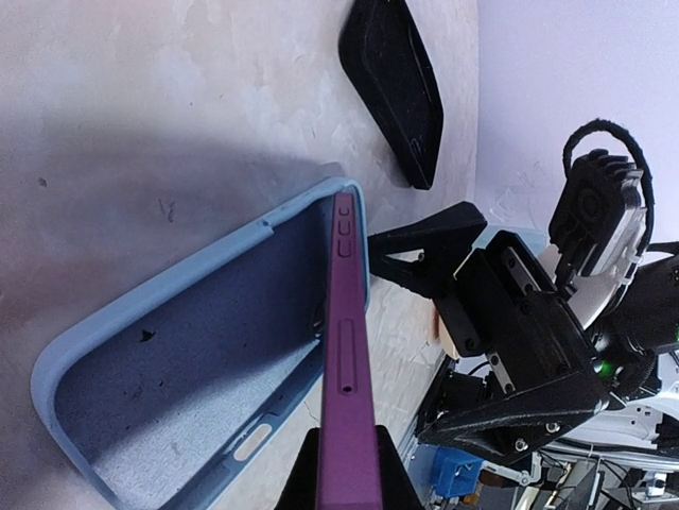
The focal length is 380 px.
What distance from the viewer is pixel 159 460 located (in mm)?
92

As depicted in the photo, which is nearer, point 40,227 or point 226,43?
point 40,227

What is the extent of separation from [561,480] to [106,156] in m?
0.996

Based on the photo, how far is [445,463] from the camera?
0.730 m

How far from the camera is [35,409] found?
6.0 centimetres

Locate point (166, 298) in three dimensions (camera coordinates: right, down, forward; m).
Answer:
(-0.044, 0.011, 0.087)

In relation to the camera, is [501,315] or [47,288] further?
[501,315]

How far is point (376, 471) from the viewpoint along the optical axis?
2.43 inches

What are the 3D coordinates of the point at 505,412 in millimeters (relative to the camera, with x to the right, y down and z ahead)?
(65, 61, 128)

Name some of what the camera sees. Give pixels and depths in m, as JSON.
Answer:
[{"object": "light blue case", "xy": [180, 361], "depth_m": 0.098}]

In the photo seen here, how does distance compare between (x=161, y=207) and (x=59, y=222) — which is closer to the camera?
(x=59, y=222)

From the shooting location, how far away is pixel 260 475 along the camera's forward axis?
0.148m

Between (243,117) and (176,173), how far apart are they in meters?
0.031

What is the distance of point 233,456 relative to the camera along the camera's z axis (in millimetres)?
123

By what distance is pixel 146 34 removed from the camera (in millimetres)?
73

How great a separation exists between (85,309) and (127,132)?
4.3cm

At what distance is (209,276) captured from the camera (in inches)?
4.12

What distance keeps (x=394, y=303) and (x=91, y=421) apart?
22.7 centimetres
